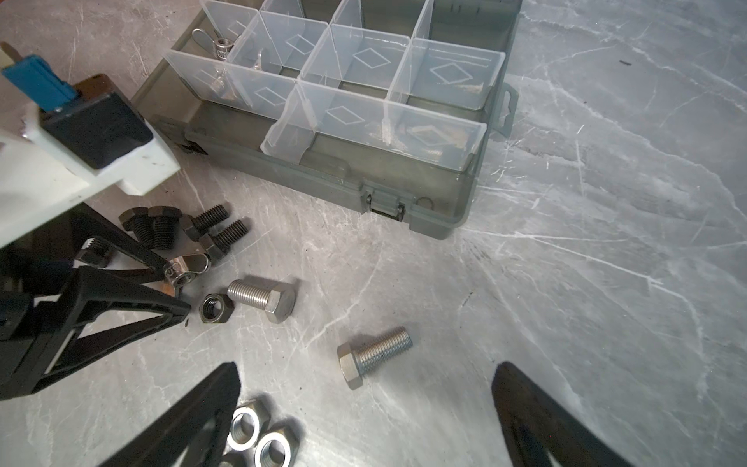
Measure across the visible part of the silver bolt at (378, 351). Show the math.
True size ≈ 4.9 cm
Edges: (341, 370), (409, 337)
Apparent size = √((409 − 341)² + (370 − 337)²) = 76 px
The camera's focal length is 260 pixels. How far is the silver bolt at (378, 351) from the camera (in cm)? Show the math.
Distance from the camera = focal length × true size ÷ apparent size = 260 × 4.9 ÷ 76 = 16.8 cm
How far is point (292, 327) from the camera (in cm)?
20.2
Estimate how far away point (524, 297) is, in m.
0.19
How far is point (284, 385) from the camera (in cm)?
18.9
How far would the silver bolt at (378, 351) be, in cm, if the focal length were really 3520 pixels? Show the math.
Distance from the camera = focal length × true size ÷ apparent size = 3520 × 4.9 ÷ 76 = 226.9 cm
